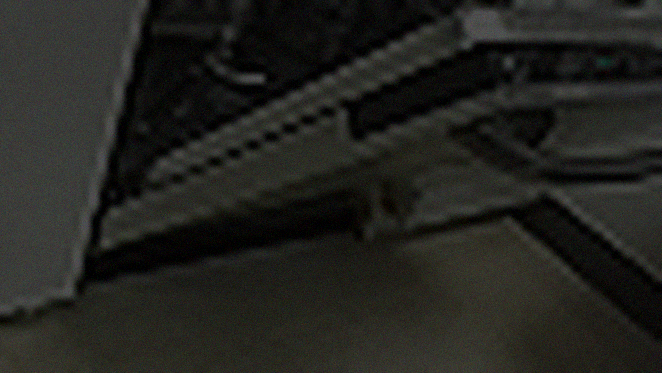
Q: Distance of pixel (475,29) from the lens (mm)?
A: 497
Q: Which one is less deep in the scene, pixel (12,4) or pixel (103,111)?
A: pixel (12,4)
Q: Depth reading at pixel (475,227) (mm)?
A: 1731
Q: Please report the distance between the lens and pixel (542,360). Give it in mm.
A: 1416
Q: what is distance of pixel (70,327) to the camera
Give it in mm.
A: 1085
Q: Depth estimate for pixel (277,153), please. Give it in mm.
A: 698
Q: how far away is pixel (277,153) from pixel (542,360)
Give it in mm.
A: 915
